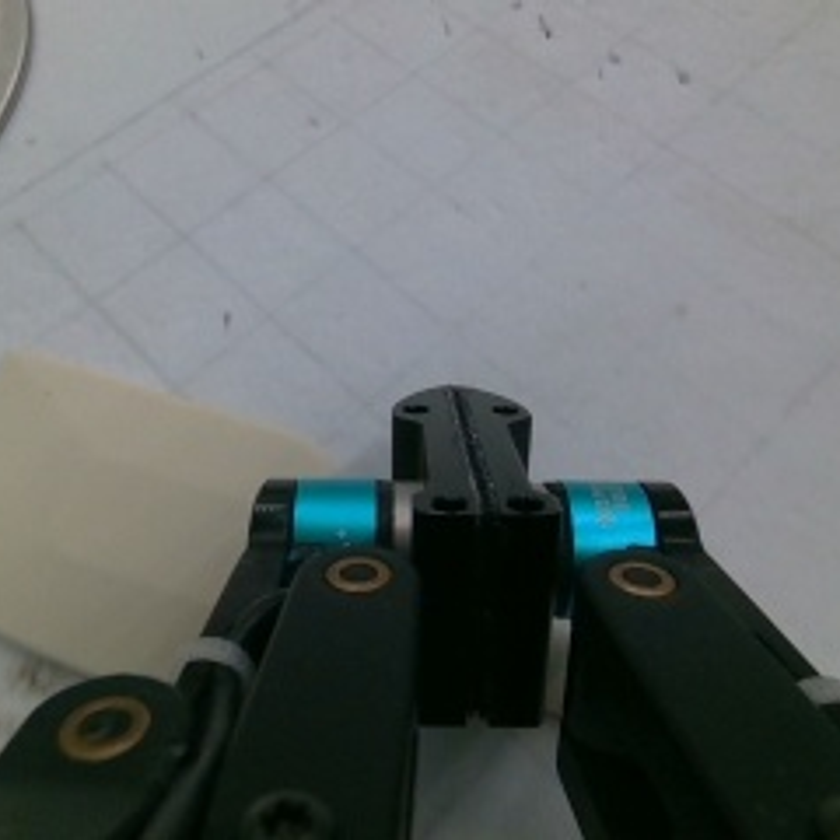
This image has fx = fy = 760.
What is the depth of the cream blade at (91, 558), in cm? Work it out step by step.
Real size: about 4.2 cm
Endpoints: (43, 656), (173, 396)
Apparent size = sqrt((173 - 43)^2 + (656 - 396)^2) = 291 px
Depth = focal length * real size / apparent size = 760 * 4.2 / 291 = 11.0 cm
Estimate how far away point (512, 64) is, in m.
0.155
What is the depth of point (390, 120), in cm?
14.8
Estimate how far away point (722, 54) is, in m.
0.156
